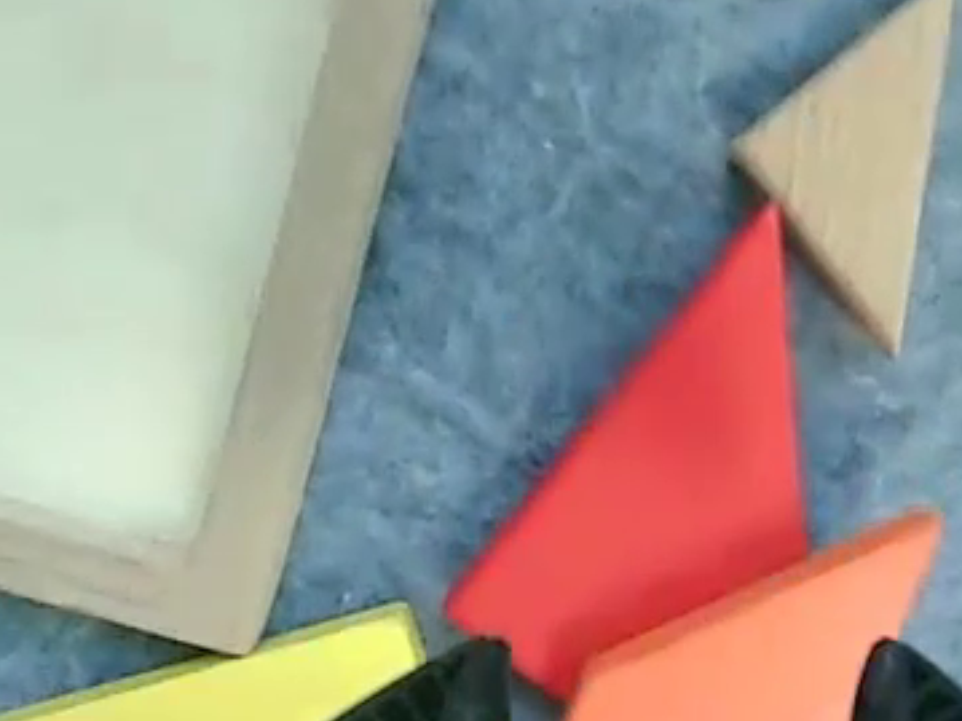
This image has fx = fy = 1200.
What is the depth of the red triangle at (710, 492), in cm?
15.8
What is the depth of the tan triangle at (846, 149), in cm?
15.4
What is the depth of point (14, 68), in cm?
15.5
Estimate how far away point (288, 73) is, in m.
0.156
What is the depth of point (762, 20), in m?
0.158
